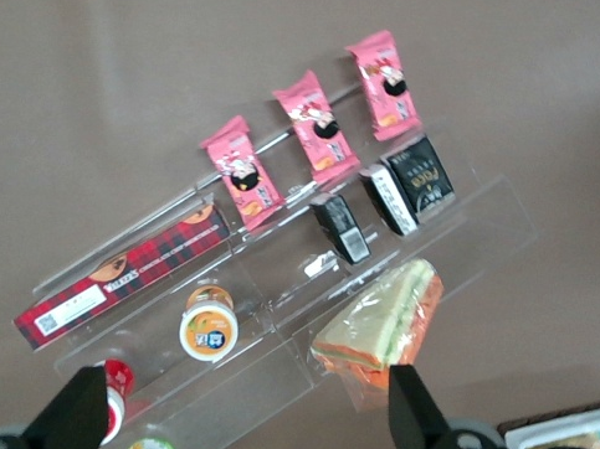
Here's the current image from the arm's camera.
<question>Is the point @ 383,329 or pixel 270,320 the nearer one?</question>
<answer>point @ 383,329</answer>
<question>How far does pixel 503,47 lie from the point of view of this shot? [cm]</question>
<answer>64.4</answer>
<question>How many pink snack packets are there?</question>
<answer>Three</answer>
<question>From where this photo was taken, how far away is pixel 20,216? [cm]</question>
<answer>57.1</answer>
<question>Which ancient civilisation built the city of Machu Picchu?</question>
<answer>The Inca</answer>
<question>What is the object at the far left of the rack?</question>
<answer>A red and black checked cookie box</answer>
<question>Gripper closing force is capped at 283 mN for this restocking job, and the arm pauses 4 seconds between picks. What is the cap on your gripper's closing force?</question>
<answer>283 mN</answer>
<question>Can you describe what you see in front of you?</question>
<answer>I'm looking down at a clear plastic tiered rack on a plain brownish-grey surface. It holds packaged food, including pink wrapped snacks, small black boxes, a red and black checked box, small tubs and a wrapped sandwich. The dark tips of my gripper show at the bottom of the view.</answer>
